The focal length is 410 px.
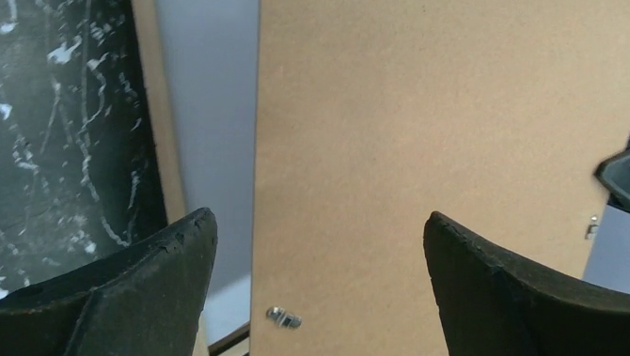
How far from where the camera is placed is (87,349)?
71 millimetres

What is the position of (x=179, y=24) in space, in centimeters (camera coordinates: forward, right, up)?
(29.6, -9.9, 11.2)

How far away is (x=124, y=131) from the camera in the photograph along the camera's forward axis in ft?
0.954

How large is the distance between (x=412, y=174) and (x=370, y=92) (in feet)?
0.187

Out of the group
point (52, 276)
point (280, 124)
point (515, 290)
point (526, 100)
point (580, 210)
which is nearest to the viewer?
point (515, 290)

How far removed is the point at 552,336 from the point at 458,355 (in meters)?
0.052

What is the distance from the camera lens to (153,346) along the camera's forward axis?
0.317 feet

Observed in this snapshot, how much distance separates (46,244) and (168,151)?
3.84 inches

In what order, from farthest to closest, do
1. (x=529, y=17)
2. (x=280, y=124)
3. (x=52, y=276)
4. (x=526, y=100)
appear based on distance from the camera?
(x=52, y=276), (x=526, y=100), (x=529, y=17), (x=280, y=124)

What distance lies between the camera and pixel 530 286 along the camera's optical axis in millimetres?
77

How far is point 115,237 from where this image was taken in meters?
0.299

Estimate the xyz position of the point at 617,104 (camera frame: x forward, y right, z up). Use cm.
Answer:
(29.2, 22.5, 5.5)

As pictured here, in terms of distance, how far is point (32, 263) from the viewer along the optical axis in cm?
26.5

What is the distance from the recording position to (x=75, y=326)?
0.067m

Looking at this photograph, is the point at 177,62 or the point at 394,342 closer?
the point at 394,342

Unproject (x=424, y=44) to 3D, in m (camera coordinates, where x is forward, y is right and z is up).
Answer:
(0.202, 0.055, 0.067)

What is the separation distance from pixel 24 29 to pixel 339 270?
0.233m

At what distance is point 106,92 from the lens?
278mm

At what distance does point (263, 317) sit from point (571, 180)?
0.245 metres

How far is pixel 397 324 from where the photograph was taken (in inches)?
10.39

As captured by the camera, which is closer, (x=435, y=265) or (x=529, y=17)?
(x=435, y=265)

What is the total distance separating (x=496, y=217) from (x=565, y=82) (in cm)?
10.0

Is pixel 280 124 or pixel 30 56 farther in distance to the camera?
pixel 30 56
